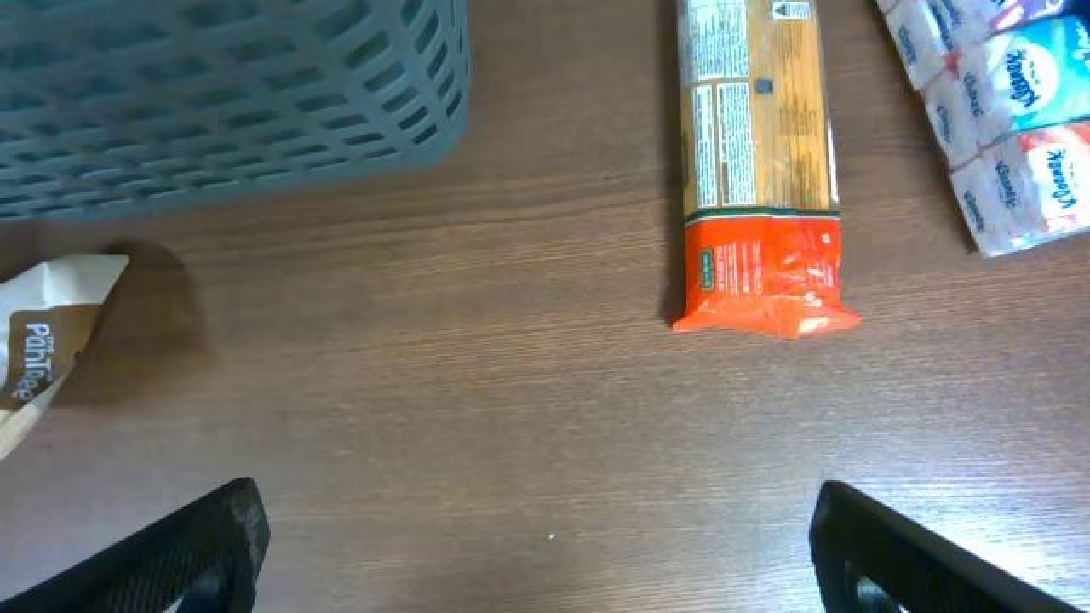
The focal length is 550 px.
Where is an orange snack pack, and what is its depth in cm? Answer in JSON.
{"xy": [762, 203], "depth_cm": 30.8}
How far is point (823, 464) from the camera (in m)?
0.314
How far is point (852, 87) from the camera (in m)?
0.345
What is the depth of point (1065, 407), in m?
0.302
